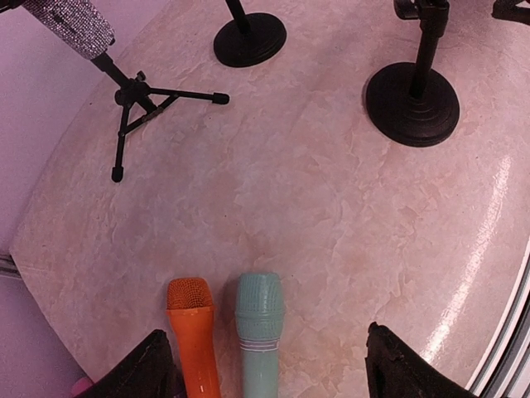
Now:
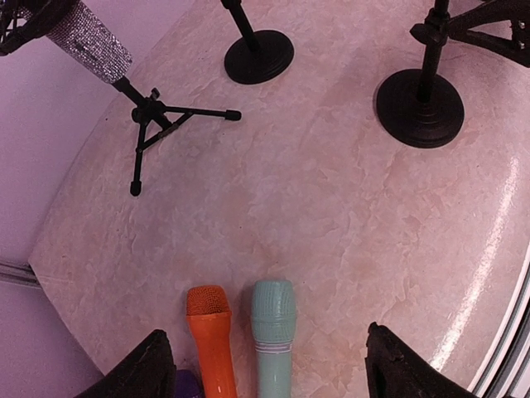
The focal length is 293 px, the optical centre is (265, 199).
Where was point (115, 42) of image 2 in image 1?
[96, 15]
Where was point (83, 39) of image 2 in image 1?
[62, 10]
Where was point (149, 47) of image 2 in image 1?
[137, 30]
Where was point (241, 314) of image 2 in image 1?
[225, 309]
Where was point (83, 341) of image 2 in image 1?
[62, 334]
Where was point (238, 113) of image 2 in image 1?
[226, 96]
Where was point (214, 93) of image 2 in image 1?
[201, 76]
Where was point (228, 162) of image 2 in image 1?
[214, 148]
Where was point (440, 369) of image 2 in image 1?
[437, 369]
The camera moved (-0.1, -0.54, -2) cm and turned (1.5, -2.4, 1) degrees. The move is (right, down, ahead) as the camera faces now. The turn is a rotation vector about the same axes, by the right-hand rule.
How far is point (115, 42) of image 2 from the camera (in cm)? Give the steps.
Match in image 1: (96, 15)
Lens distortion: too large to triangulate
Estimated depth: about 20.3 cm
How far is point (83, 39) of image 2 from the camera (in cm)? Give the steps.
Match in image 1: (62, 10)
Lens distortion: too large to triangulate
Estimated depth: about 17.1 cm
